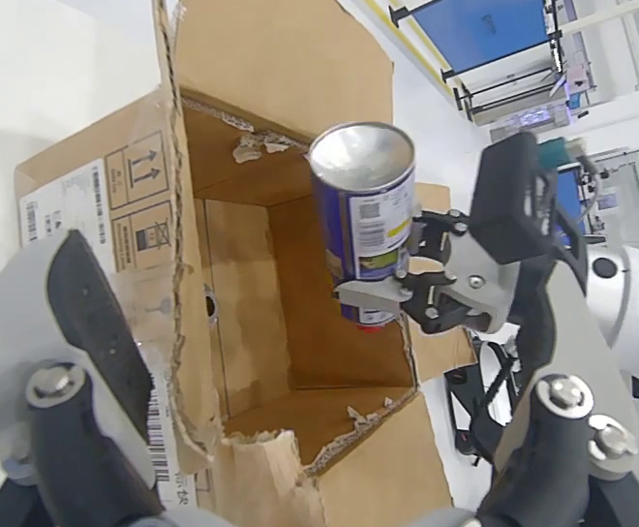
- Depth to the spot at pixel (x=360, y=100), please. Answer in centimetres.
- The spot at pixel (x=360, y=100) has a depth from the camera of 42.3 cm.
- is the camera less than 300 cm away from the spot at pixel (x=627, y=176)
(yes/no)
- No.
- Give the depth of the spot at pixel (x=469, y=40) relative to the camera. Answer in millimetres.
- Seen from the camera, the spot at pixel (x=469, y=40) lies at a depth of 3919 mm.
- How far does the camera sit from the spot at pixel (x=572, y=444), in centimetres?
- The spot at pixel (x=572, y=444) appears at a camera distance of 7.8 cm.
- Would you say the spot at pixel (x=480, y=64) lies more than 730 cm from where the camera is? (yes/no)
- No.
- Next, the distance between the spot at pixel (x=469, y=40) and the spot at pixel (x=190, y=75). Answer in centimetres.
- A straight line from the spot at pixel (x=469, y=40) to the spot at pixel (x=190, y=75) would be 433.1 cm long.
